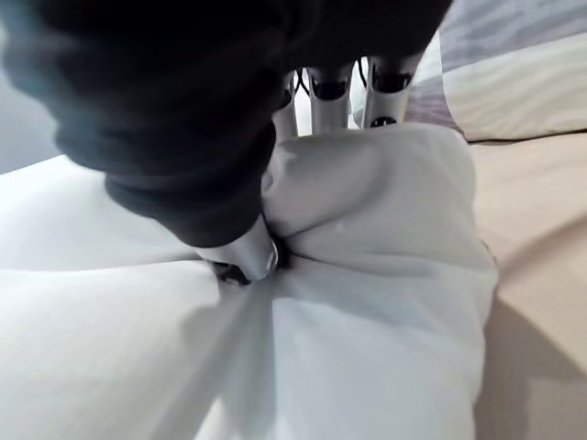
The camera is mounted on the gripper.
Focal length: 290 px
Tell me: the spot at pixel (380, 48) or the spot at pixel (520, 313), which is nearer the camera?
the spot at pixel (380, 48)

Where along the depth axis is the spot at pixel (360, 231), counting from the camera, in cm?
10.4 centimeters

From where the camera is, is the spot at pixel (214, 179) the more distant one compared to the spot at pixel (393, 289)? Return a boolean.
false

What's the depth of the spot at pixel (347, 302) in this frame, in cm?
10.6 centimeters

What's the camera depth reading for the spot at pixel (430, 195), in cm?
10.1 centimeters

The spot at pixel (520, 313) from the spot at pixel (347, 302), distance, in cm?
13.3 centimeters

